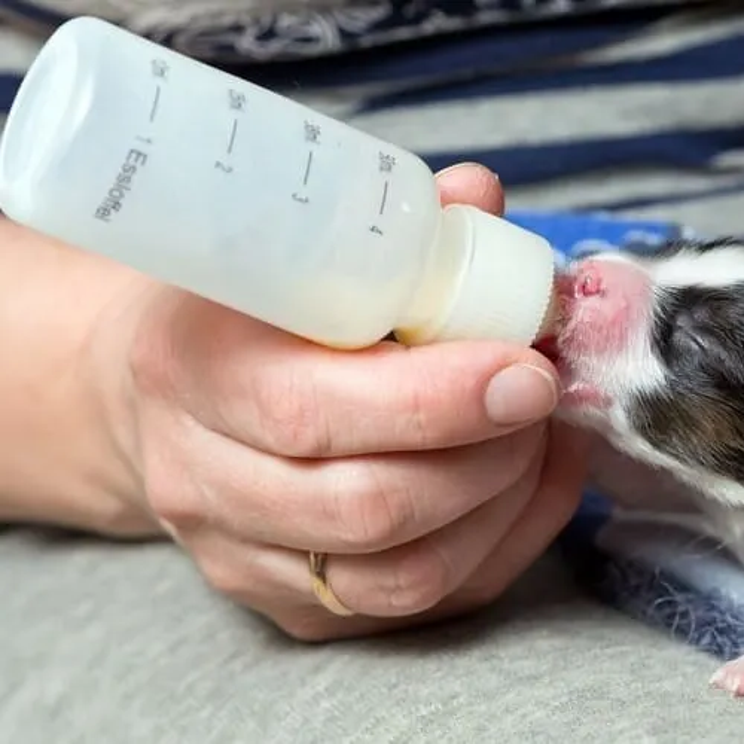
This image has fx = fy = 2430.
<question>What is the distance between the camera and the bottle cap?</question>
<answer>Roughly 18.6 inches.</answer>
